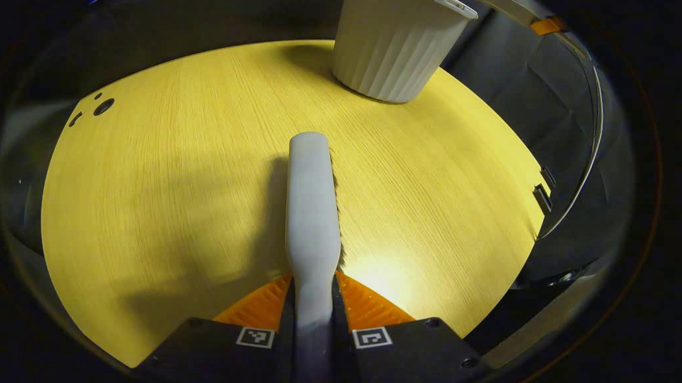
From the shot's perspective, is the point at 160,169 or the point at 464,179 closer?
the point at 160,169

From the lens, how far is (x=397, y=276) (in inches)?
6.76

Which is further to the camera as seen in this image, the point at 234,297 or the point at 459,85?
the point at 459,85

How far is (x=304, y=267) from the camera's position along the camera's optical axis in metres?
0.114

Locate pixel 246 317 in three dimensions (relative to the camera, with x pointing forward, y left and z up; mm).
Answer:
(78, 43, -72)

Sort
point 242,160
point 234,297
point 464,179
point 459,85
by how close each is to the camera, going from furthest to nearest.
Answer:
point 459,85
point 464,179
point 242,160
point 234,297

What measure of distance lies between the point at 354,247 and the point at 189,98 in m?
0.280

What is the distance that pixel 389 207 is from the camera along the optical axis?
0.202 metres

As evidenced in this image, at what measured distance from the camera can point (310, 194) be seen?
13.6cm

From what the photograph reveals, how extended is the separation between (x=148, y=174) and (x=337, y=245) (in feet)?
0.637

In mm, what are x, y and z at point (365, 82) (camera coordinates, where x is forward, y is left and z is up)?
(261, -39, 173)

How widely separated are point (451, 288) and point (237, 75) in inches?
16.07

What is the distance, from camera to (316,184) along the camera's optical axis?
0.463ft

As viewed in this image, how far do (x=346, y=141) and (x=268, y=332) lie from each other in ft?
0.687

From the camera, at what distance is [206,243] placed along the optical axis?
0.462ft

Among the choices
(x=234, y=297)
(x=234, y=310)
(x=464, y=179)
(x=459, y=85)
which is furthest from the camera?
(x=459, y=85)

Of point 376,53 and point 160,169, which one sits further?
point 376,53

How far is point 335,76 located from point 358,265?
0.294 meters

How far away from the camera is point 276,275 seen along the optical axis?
0.484 feet

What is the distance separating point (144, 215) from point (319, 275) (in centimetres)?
16.6

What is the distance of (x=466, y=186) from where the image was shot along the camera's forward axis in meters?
0.249

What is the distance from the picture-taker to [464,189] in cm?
24.5

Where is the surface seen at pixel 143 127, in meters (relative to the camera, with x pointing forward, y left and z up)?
(0.158, 0.234, 0.087)
